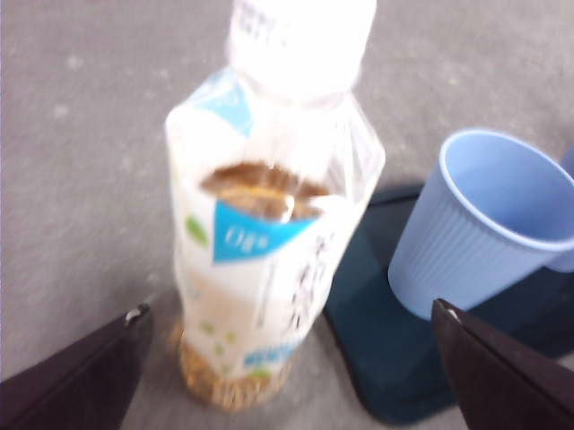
> Specify the displacement of the fingertips to the bottle near (270, 252), resolved along the gripper's left-right, up-down and forward-back axes.
0.7 centimeters to the left; 2.4 centimeters up; 0.7 centimeters back.
